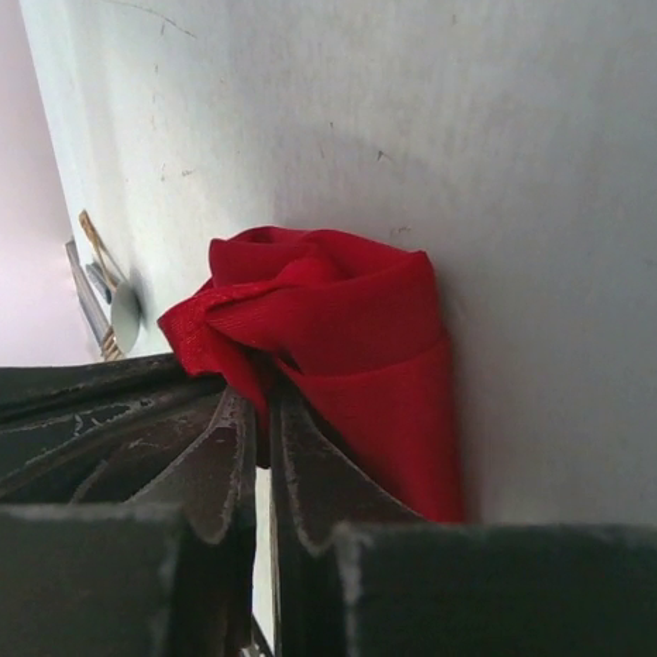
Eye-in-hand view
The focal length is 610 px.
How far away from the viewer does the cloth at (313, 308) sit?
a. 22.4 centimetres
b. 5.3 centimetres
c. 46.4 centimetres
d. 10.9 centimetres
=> d. 10.9 centimetres
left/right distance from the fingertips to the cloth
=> 0.9 centimetres right
